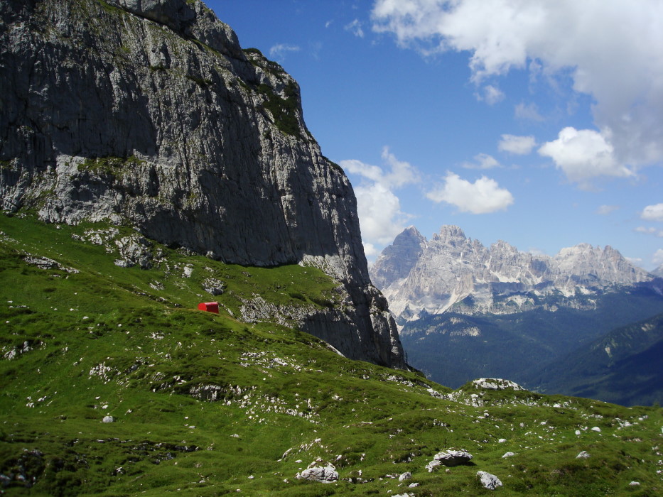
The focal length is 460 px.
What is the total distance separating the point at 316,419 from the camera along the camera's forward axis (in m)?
50.5

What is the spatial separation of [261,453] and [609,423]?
42.7 meters

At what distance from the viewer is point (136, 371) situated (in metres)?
54.7

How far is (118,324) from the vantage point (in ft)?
216

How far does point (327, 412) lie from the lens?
51938 millimetres

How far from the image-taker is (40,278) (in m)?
77.1

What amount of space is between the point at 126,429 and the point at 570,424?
4797cm

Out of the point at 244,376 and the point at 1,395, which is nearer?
the point at 1,395

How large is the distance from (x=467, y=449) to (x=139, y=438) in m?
28.1

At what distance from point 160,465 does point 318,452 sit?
39.5 ft

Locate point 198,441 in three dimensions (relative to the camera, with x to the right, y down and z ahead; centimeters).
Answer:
(-1165, 1697, 4003)

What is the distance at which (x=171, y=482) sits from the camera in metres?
31.1

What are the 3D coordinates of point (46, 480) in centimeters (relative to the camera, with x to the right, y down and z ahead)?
(-1687, 1374, 2705)

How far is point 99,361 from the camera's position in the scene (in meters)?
55.4

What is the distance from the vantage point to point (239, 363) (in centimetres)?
6312

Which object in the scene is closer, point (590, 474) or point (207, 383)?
point (590, 474)

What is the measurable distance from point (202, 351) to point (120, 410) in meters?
17.2

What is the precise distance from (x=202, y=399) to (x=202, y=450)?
15.1m

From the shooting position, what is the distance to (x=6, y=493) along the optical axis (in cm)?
2452

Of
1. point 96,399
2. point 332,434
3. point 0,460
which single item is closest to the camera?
point 0,460

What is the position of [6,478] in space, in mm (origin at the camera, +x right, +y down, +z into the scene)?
(-18152, 12889, 25531)

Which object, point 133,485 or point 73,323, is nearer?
point 133,485

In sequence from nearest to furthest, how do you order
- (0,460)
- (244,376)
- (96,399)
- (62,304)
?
(0,460)
(96,399)
(244,376)
(62,304)
